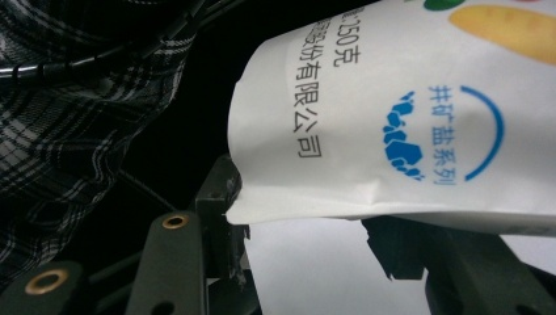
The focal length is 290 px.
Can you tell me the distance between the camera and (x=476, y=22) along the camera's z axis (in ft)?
0.18

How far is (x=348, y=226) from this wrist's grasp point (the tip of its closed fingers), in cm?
21.1

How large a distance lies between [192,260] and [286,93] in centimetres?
4.4

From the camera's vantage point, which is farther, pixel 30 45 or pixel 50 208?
pixel 50 208

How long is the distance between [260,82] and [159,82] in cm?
9.4

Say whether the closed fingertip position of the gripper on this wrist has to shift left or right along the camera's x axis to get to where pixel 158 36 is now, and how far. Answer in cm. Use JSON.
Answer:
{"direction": "left", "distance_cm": 6.0}

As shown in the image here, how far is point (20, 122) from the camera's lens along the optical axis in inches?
5.89

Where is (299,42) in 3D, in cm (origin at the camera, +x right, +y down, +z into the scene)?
(0.6, -3.0, 7.4)

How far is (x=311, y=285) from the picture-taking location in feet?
0.86

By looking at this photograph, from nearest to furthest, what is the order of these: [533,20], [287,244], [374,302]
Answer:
[533,20]
[374,302]
[287,244]

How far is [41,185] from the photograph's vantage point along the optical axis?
0.19 metres

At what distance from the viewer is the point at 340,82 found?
65mm

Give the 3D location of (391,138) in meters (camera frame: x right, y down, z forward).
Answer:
(0.024, -0.004, 0.060)

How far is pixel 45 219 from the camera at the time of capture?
0.23 meters

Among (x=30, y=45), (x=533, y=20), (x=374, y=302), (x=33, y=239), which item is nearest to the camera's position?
(x=533, y=20)

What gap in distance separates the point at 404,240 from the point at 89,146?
17.9 centimetres

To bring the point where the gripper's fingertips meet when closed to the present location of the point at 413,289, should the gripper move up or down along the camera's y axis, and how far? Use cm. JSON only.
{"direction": "down", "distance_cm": 9.1}

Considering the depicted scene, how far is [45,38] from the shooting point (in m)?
0.12

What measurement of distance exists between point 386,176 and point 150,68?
0.392ft

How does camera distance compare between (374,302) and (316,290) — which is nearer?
(374,302)

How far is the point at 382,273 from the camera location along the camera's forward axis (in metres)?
0.23

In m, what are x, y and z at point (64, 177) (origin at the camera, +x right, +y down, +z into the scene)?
(-0.141, 0.014, 0.188)

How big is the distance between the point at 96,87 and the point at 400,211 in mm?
136

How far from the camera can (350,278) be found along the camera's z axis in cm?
24.5

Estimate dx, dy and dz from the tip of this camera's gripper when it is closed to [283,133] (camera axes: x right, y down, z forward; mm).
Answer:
(-7, -12, -43)

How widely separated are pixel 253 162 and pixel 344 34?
0.04m
